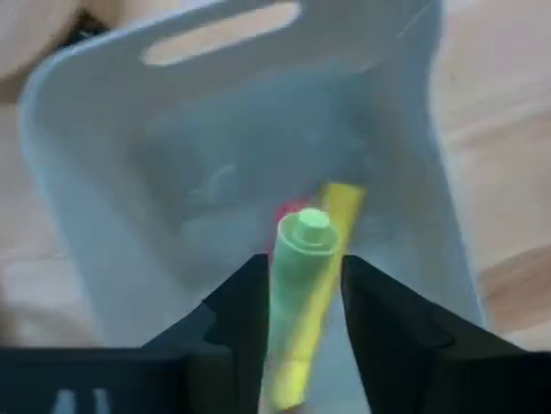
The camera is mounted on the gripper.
> Would the grey bin at [173, 148] be on the left or right hand side of a person facing the camera head-on?
A) left
B) right
B) right
> Going by the picture, should the grey bin at [173, 148] be shifted left or right to make it less off-centre?
A) left
B) right
B) right
